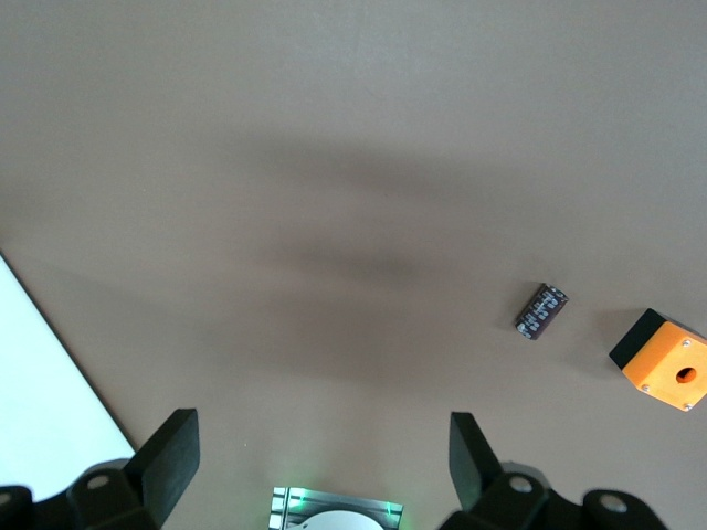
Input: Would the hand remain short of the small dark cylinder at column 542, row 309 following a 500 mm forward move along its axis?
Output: no
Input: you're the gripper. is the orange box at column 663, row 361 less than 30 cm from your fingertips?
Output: no
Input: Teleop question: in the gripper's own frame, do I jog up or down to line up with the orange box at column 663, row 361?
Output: down
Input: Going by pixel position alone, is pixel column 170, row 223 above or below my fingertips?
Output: above
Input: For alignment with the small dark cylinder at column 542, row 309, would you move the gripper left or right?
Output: right
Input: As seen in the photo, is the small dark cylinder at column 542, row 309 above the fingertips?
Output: yes
